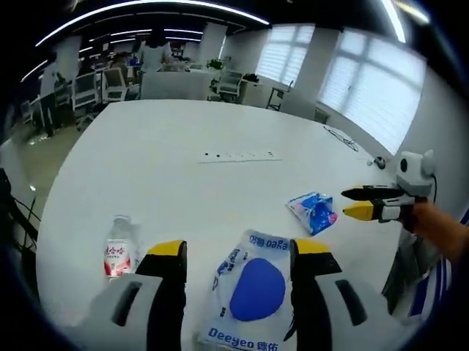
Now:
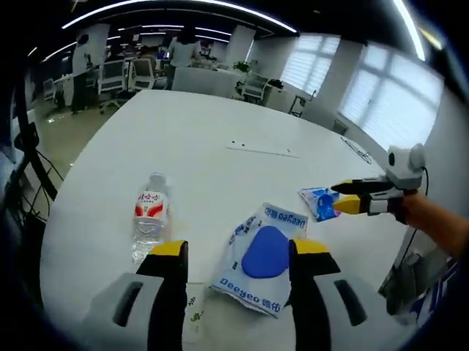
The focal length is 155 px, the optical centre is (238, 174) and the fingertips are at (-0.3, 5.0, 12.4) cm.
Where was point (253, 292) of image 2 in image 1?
[247, 337]
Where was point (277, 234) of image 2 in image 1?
[266, 266]
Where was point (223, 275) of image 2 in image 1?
[212, 325]
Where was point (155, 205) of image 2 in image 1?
[121, 262]
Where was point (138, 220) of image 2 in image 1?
[108, 277]
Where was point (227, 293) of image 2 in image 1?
[218, 345]
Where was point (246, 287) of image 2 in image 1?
[238, 333]
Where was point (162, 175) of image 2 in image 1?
[127, 218]
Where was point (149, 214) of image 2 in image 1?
[117, 273]
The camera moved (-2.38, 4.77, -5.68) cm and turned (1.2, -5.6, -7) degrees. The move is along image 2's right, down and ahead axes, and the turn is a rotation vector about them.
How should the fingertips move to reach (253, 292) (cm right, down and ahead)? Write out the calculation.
In image 1: (247, 337)
Lens distortion: too large to triangulate
Estimated depth ~ 16.0 cm
Right of the camera ~ 2.0 cm
Down from the camera ~ 15.8 cm
Offset = (right, down, depth) - fingertips = (2.0, 15.8, 16.0) - (-0.3, 5.0, 12.4) = (2.3, 10.8, 3.6) cm
If I closed now, would that point be between the fingertips? no
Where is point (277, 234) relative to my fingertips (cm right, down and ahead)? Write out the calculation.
In image 1: (266, 266)
Lens distortion: too large to triangulate
Estimated depth ~ 25.9 cm
Right of the camera ~ 7.0 cm
Down from the camera ~ 10.9 cm
Offset = (right, down, depth) - fingertips = (7.0, 10.9, 25.9) - (-0.3, 5.0, 12.4) = (7.3, 5.9, 13.5) cm
If I closed now, would that point be between the fingertips? no
